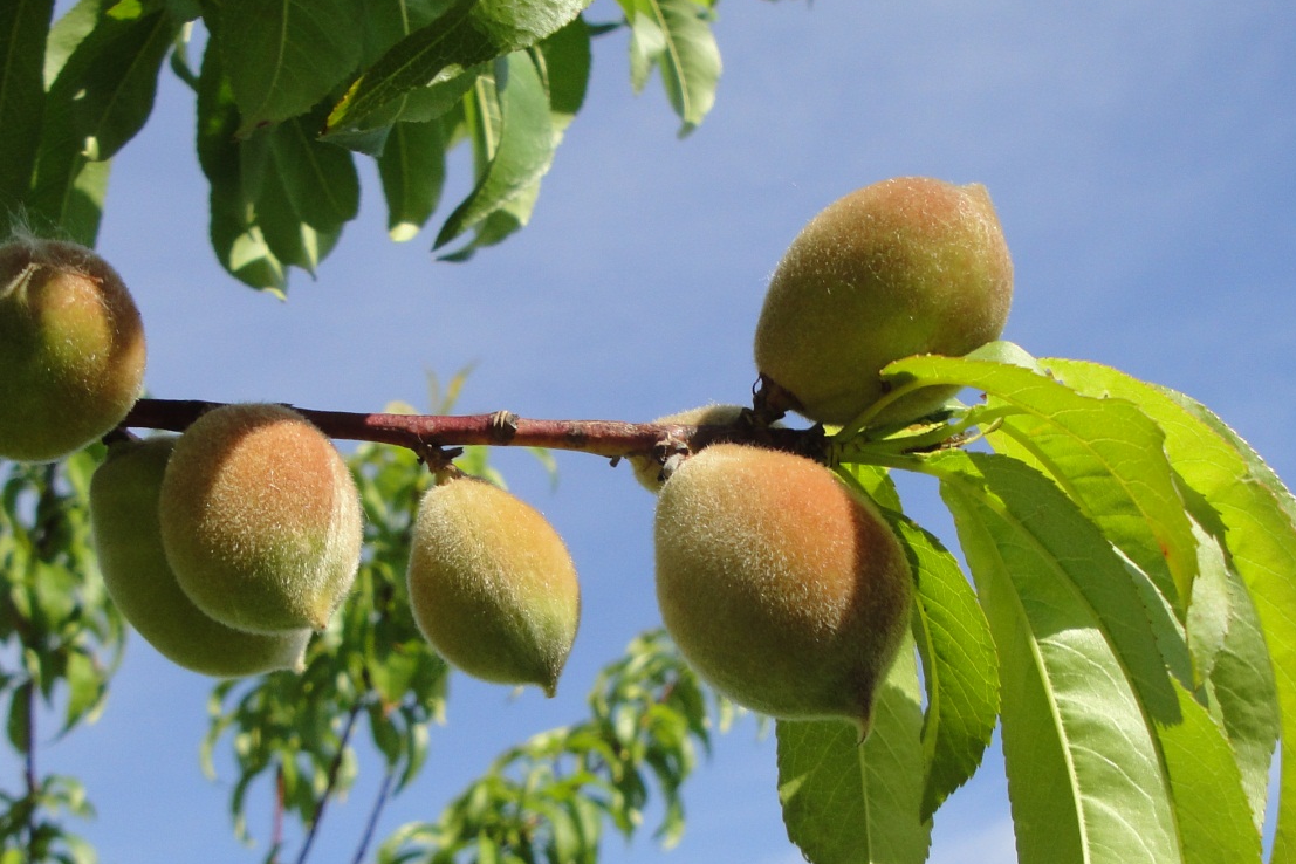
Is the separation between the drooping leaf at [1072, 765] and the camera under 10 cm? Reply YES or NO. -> NO
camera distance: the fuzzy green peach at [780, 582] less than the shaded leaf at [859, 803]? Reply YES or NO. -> YES
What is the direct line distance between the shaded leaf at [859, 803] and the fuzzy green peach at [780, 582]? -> Just about 57 mm.
